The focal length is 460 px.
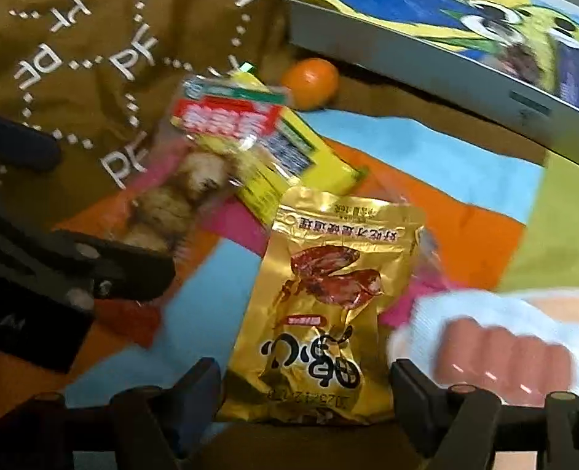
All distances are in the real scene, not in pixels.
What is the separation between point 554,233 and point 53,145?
25.2 cm

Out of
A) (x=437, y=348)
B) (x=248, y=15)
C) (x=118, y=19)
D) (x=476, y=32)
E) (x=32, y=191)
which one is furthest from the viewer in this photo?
(x=476, y=32)

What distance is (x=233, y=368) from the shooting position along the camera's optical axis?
15.0 cm

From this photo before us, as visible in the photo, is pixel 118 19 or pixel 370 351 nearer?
pixel 370 351

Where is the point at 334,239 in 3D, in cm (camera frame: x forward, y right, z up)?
(16.2, 1.6, -0.1)

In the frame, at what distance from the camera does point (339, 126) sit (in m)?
0.25

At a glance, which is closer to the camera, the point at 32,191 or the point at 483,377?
the point at 483,377

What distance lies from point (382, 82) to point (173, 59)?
133mm

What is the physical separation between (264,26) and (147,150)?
12.3 cm

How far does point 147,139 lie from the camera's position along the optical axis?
248mm

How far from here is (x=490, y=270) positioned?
200mm

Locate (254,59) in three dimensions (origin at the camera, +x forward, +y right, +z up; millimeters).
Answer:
(302, -25, 123)

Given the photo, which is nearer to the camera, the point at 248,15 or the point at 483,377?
the point at 483,377

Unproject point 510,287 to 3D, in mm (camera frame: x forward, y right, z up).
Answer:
(195, 103, -24)

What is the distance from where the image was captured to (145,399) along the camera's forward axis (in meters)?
0.09

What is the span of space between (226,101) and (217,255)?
0.291 feet

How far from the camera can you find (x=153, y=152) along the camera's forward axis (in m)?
0.25

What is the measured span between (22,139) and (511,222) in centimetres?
24.0

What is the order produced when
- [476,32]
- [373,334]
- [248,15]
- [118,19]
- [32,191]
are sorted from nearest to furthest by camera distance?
[373,334], [32,191], [118,19], [248,15], [476,32]

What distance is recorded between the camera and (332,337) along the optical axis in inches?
5.71

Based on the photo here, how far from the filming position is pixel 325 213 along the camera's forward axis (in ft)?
0.56

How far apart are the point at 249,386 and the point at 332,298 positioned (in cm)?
4.1

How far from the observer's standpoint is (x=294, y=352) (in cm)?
14.7
